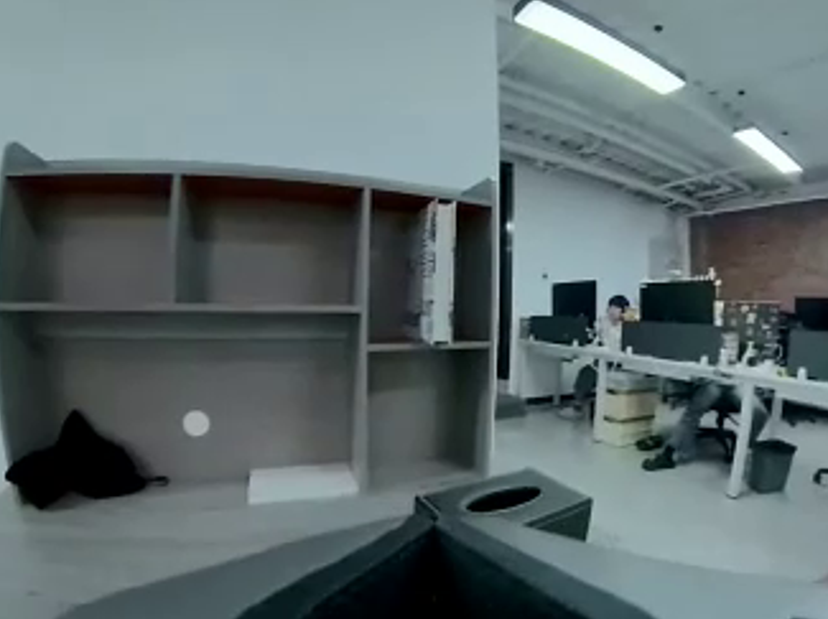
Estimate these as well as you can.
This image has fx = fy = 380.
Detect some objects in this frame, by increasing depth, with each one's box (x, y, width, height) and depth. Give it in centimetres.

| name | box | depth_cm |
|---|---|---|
| gray tissue box | [415, 469, 179, 71] | 49.3 |
| white box | [408, 201, 48, 143] | 65.5 |
| white box | [247, 464, 112, 40] | 69.7 |
| black trash bin | [746, 441, 49, 53] | 192.2 |
| black computer monitor | [639, 280, 77, 44] | 248.0 |
| black office chair | [698, 390, 43, 71] | 278.4 |
| black computer monitor | [550, 280, 49, 44] | 357.0 |

